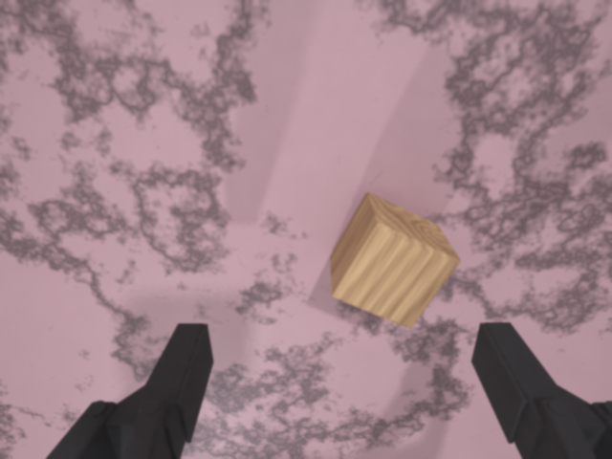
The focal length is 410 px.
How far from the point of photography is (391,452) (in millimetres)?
216

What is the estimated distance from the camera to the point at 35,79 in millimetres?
141

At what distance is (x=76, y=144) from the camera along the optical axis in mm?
151

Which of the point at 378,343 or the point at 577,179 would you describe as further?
the point at 378,343

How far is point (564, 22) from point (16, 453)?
1.060 ft

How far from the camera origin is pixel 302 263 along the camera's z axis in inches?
6.65

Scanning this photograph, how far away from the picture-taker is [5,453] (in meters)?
0.227

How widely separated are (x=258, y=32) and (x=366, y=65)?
0.037m

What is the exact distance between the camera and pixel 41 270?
0.572ft

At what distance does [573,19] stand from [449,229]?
0.258ft

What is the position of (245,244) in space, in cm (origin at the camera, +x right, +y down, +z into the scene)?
(-2.5, 0.6, 16.6)

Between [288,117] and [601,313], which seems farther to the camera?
[601,313]

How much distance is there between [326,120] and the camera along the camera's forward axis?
144 mm

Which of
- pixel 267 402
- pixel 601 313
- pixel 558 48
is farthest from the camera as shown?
pixel 267 402

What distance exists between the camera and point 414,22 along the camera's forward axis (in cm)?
13.0

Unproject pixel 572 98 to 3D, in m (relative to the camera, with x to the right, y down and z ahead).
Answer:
(0.090, -0.044, 0.138)

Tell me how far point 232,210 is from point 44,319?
0.106 meters
